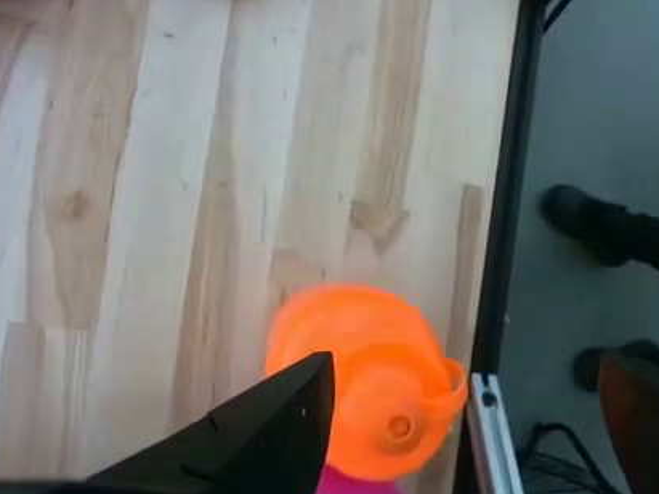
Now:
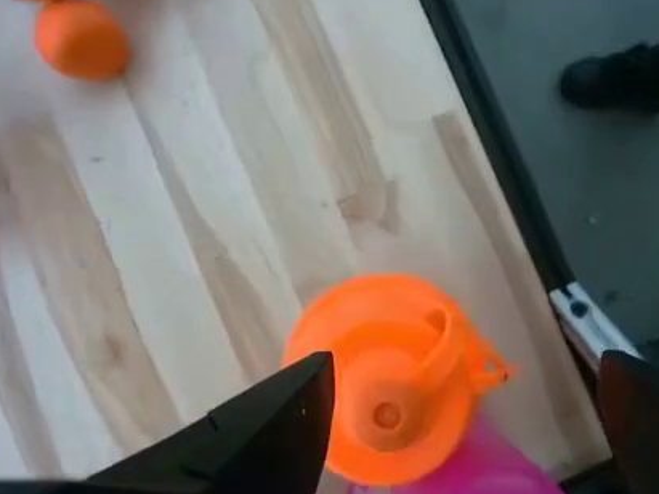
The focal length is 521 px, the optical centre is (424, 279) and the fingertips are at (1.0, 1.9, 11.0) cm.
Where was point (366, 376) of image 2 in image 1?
[381, 387]
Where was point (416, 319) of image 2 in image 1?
[430, 356]
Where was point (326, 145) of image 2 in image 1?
[371, 151]
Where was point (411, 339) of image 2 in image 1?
[424, 371]
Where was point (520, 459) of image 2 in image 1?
out of view
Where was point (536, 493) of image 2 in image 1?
out of view
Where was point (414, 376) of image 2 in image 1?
[423, 403]
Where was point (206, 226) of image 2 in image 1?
[229, 151]
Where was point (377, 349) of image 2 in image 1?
[393, 367]
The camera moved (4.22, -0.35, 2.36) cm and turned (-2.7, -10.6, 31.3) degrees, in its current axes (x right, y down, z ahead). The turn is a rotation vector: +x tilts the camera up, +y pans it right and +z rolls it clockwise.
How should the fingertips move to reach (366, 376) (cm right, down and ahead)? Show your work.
Match in image 1: (381, 387)
Lens distortion: small
Corrected for the turn = (381, 387) rotated by (2.7, 10.6, -31.3) degrees = (529, 345)
Disparity in x = 529 − 366 = 163 px
Pixels from centre = 529 − 424 = 105 px
Depth = (focal length × move right − pixels from centre × move ahead) ÷ disparity = (521 × 4.22 − 105 × 2.36) ÷ 163 = (2198.62 − 247.8) ÷ 163 = 1950.82 ÷ 163 = 12.0 cm
Right of the camera = (x − centre x) × depth ÷ focal length = (366 − 424) × 12.0 ÷ 521 = -1.3 cm
Down from the camera = (y − centre y) × depth ÷ focal length = (376 − 279) × 12.0 ÷ 521 = 2.2 cm
Offset = (right, down, depth) − fingertips = (-1.3, 2.2, 12.0) − (1.0, 1.9, 11.0) = (-2.3, 0.3, 1.0) cm
If I closed now, would that point be between the fingertips? maybe
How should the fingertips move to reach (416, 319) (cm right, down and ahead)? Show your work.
Match in image 1: (430, 356)
Lens distortion: small
Corrected for the turn = (430, 356) rotated by (2.7, 10.6, -31.3) degrees = (556, 293)
Disparity in x = 556 − 416 = 140 px
Pixels from centre = 556 − 424 = 132 px
Depth = (focal length × move right − pixels from centre × move ahead) ÷ disparity = (521 × 4.22 − 132 × 2.36) ÷ 140 = (2198.62 − 311.52) ÷ 140 = 1887.1 ÷ 140 = 13.5 cm
Right of the camera = (x − centre x) × depth ÷ focal length = (416 − 424) × 13.5 ÷ 521 = -0.2 cm
Down from the camera = (y − centre y) × depth ÷ focal length = (319 − 279) × 13.5 ÷ 521 = 1.0 cm
Offset = (right, down, depth) − fingertips = (-0.2, 1.0, 13.5) − (1.0, 1.9, 11.0) = (-1.2, -0.9, 2.5) cm
If I closed now, would that point be between the fingertips? no
